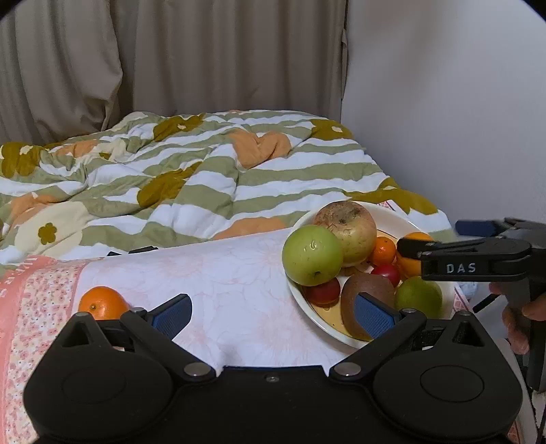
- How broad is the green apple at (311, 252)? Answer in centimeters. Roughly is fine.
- The green apple at (311, 252) is approximately 5cm in width.
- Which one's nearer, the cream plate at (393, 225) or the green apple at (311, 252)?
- When the cream plate at (393, 225) and the green apple at (311, 252) are compared by distance to the camera, the closer is the green apple.
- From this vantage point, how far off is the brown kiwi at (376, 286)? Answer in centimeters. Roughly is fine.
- Seen from the camera, the brown kiwi at (376, 286) lies at a depth of 22cm.
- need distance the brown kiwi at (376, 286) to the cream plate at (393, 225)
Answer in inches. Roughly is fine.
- A straight line from the brown kiwi at (376, 286) to the cream plate at (393, 225) would be 5in long.
